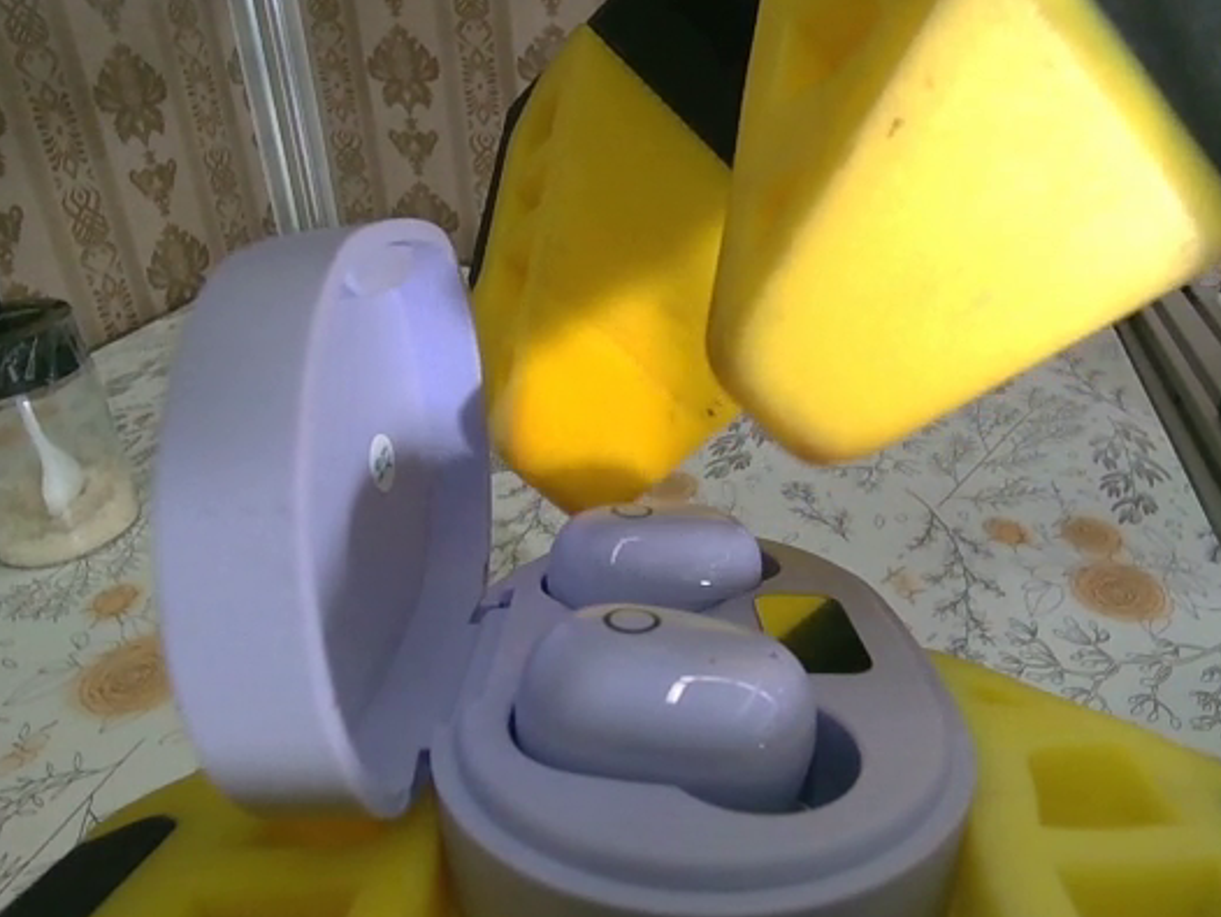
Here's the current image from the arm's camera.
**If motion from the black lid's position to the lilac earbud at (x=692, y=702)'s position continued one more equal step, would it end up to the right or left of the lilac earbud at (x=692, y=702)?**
Right.

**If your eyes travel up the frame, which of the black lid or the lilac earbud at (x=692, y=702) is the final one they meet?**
The black lid.

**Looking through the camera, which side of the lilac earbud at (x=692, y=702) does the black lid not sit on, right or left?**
Right.

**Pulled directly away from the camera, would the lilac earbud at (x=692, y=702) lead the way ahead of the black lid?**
No.

